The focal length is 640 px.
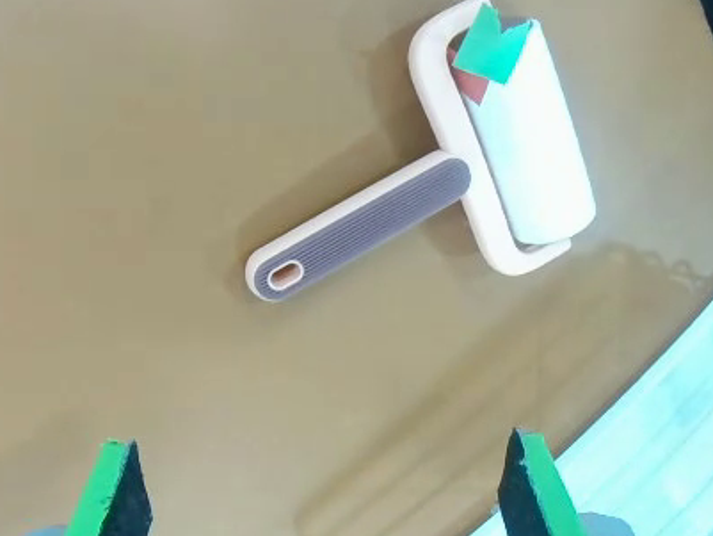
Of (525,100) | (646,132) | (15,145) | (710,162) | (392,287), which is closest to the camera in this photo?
(15,145)

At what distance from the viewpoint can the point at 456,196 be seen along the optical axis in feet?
1.01

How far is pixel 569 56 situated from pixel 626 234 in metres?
0.12

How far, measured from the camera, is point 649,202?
0.39m

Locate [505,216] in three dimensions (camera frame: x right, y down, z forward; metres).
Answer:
(0.077, -0.027, 0.327)

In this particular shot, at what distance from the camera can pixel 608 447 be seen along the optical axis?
436 mm

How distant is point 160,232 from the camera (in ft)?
0.92

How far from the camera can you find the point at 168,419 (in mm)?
308

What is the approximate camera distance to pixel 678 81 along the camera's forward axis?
0.37 metres

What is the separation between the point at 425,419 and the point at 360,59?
205 mm

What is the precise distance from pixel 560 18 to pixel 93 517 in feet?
1.06

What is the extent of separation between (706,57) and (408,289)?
0.26 meters

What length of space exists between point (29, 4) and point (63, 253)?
110 millimetres

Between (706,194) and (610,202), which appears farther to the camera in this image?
(706,194)

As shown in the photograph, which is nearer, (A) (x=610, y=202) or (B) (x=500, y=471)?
(A) (x=610, y=202)

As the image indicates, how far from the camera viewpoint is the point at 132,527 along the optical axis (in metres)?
0.13

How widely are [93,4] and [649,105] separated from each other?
31.9cm

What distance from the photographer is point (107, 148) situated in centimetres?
25.9

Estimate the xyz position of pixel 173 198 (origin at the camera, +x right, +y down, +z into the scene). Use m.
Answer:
(-0.081, -0.031, 0.278)

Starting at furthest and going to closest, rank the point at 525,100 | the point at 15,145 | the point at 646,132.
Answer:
the point at 646,132
the point at 525,100
the point at 15,145

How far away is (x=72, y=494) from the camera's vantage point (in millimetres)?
299

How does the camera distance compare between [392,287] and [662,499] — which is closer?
[392,287]

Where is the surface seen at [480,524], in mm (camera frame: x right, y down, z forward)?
(88, 177, 418)
